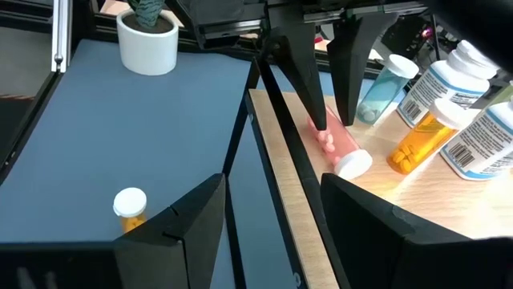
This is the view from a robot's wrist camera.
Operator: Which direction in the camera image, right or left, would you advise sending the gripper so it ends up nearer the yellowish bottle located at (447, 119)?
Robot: right
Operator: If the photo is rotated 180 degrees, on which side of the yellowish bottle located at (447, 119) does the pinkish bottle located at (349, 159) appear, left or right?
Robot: right
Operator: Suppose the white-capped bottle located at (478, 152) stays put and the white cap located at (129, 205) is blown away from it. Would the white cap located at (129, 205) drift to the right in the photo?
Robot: no
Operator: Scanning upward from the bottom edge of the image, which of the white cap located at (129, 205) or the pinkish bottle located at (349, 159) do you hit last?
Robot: the pinkish bottle
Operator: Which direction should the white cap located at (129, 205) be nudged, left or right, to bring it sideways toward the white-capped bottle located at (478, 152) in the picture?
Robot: right
